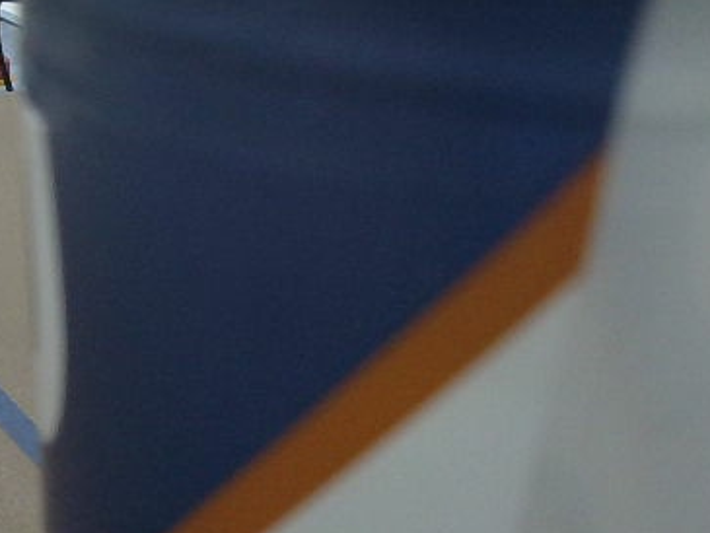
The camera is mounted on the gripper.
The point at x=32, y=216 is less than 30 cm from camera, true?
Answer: no
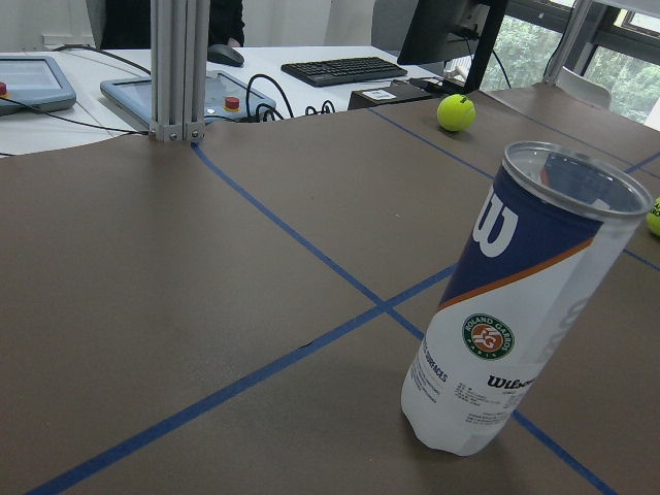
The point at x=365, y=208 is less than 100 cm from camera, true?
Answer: yes
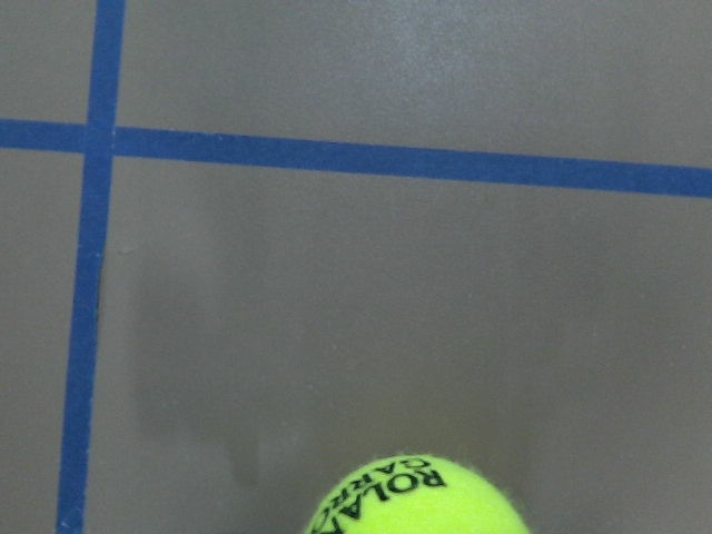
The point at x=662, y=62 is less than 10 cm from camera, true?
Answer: no
